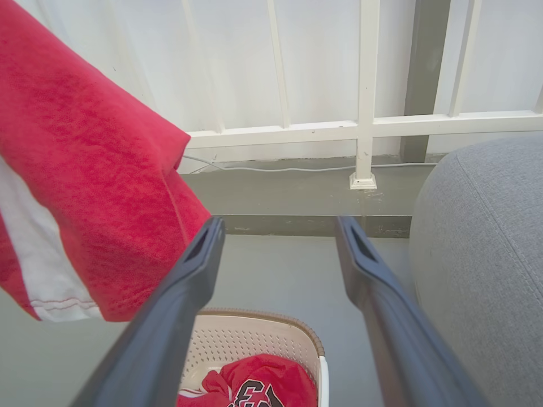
point (192, 298) to the basket at (247, 338) straight line (meters): 0.442
depth to point (68, 236) (meters): 0.127
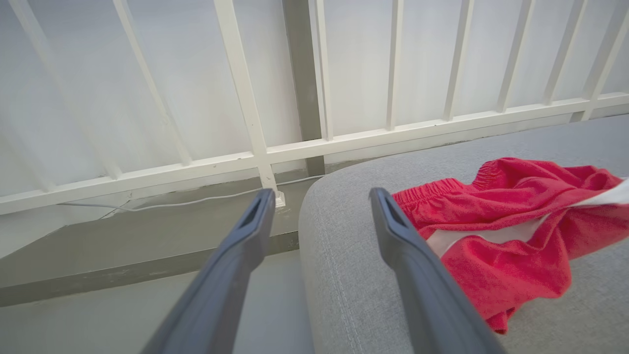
the seat at (344, 275) to point (477, 35) straight line (meters): 0.939
depth to the seat at (344, 275) (meters): 0.254
